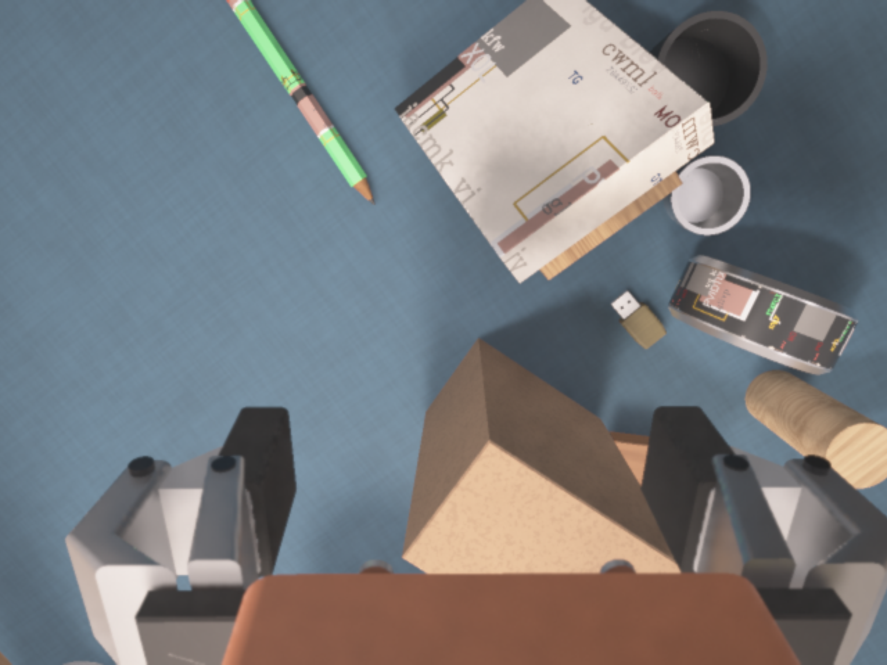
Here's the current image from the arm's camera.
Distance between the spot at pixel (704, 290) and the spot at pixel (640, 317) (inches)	2
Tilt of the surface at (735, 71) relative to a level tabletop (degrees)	87
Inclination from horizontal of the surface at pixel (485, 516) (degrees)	0
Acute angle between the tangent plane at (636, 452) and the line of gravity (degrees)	89
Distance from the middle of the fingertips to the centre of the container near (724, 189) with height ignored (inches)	6
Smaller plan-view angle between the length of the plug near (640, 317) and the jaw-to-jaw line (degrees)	48
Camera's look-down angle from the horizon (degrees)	77
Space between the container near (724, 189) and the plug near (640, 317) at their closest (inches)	2
